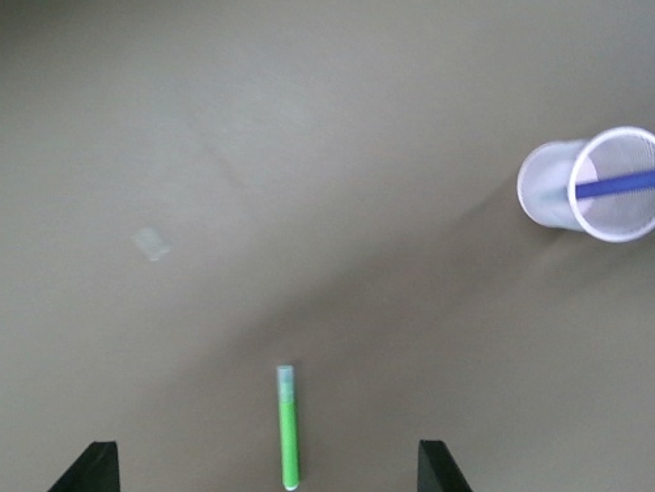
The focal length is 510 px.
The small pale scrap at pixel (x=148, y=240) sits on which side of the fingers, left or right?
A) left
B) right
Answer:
A
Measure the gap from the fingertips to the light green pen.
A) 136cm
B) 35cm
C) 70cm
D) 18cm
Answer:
B
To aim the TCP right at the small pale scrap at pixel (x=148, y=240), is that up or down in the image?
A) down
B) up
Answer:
B
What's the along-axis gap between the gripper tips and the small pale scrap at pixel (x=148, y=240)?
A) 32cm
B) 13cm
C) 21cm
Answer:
A
